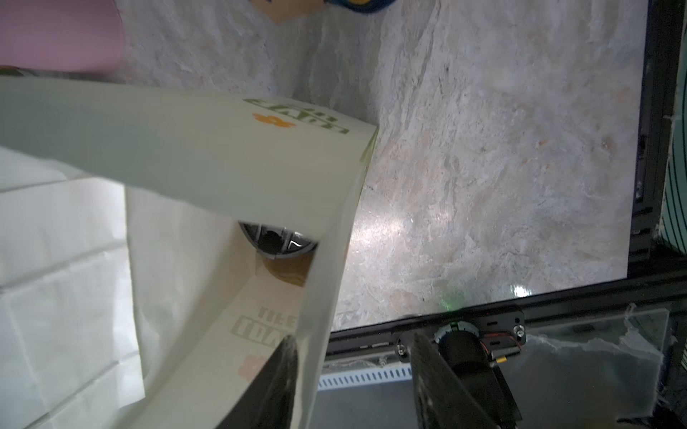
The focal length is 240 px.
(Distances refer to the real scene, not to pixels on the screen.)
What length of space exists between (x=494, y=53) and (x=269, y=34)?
0.796 ft

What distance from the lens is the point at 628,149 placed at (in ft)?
0.89

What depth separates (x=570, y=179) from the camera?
0.953ft

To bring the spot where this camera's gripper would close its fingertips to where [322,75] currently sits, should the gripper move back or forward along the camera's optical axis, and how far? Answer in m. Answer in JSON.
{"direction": "forward", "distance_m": 0.182}

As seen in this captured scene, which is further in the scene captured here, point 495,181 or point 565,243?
point 565,243

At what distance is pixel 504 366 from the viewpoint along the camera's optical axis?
0.40 m

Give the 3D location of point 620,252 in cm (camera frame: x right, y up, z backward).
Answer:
(35.1, -5.1, -31.7)

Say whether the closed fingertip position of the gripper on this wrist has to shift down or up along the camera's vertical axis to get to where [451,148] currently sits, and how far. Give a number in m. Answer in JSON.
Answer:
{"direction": "up", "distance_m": 0.121}

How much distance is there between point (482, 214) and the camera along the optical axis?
317 millimetres

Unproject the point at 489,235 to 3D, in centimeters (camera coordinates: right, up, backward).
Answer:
(18.4, -3.1, -32.7)

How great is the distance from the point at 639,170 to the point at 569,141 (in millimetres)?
90

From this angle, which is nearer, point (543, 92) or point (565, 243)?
point (543, 92)

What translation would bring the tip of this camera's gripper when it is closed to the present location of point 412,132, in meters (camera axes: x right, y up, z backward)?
(0.071, 0.138, -0.195)

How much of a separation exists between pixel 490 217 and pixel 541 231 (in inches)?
2.73

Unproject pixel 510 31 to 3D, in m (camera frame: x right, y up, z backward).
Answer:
(0.159, 0.171, -0.245)

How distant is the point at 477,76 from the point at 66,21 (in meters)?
0.41

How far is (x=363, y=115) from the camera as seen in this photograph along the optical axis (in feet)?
0.94

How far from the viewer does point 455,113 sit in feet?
0.91

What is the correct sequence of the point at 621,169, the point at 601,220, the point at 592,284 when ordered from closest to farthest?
the point at 621,169
the point at 601,220
the point at 592,284

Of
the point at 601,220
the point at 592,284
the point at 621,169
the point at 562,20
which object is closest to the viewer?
the point at 562,20

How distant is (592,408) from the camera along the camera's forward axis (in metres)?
0.42

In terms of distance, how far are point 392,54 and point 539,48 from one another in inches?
5.87

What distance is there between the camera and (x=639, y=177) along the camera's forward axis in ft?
0.92

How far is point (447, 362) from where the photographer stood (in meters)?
0.34

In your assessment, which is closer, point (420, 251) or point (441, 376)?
point (441, 376)

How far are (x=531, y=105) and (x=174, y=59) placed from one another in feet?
1.35

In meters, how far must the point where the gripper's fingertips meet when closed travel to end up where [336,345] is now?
0.38
